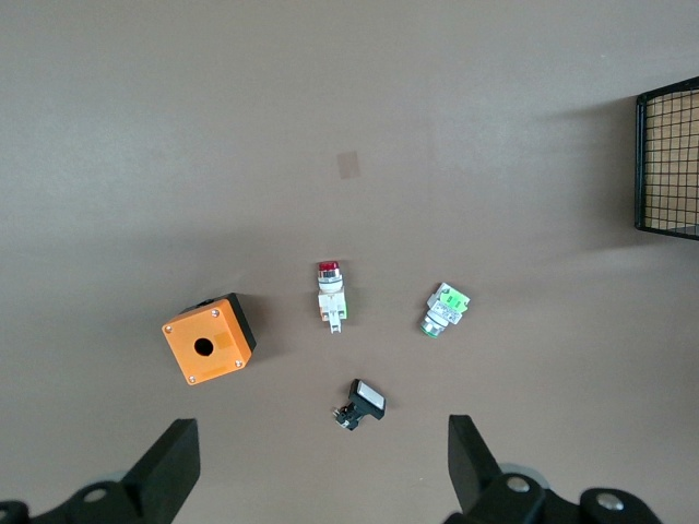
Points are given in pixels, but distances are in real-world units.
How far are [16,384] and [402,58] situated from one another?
0.630 metres

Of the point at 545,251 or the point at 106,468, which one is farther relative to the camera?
the point at 106,468

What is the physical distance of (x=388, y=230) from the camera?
1.672ft

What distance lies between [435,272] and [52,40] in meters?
0.503

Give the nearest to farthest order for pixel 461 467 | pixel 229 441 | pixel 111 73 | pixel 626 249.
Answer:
pixel 461 467 → pixel 111 73 → pixel 626 249 → pixel 229 441

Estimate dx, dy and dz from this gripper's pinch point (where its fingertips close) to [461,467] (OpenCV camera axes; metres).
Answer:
(0.044, 0.001, -0.032)

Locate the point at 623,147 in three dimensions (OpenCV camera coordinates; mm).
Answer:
(317, -140, 493)

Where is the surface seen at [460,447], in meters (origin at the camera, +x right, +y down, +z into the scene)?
(0.034, 0.057, 0.132)

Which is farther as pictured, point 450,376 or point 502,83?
point 450,376

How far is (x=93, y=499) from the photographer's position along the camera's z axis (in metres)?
0.101

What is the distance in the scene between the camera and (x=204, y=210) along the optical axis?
0.502 m

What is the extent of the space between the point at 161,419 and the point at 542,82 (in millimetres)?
631

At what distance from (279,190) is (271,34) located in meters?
0.170

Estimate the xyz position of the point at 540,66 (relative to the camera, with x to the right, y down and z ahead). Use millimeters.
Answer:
(211, -226, 473)

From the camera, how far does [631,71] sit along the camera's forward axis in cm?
47.5

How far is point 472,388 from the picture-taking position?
0.554 meters

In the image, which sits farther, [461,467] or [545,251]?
[545,251]

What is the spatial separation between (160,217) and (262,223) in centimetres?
12.3

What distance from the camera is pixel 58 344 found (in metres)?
0.535

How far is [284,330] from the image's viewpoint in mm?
535

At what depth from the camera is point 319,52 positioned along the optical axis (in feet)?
1.532

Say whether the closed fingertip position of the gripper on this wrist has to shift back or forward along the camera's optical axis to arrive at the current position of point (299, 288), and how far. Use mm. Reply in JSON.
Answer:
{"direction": "forward", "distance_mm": 360}

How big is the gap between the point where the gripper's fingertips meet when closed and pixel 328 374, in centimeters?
39.2

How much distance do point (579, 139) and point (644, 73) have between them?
3.87 inches

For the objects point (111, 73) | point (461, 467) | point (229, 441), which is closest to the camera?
point (461, 467)

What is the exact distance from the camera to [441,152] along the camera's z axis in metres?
0.491

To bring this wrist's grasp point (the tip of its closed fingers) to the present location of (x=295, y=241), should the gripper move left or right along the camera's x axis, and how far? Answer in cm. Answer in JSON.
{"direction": "left", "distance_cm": 5.9}
